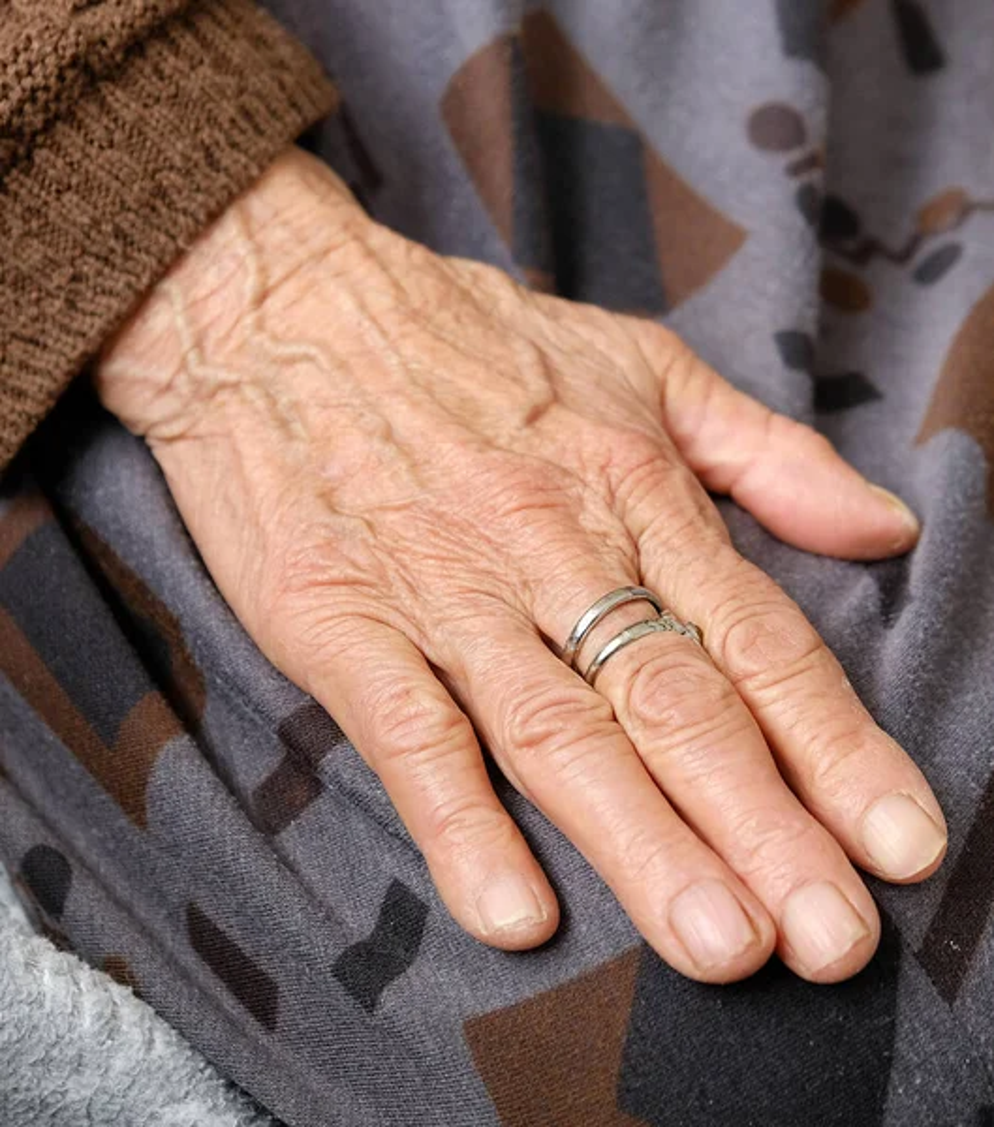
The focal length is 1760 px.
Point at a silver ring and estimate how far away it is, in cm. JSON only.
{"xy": [636, 635], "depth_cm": 30.3}
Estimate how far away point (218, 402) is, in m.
0.353
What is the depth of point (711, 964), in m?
0.267
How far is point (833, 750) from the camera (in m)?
0.289
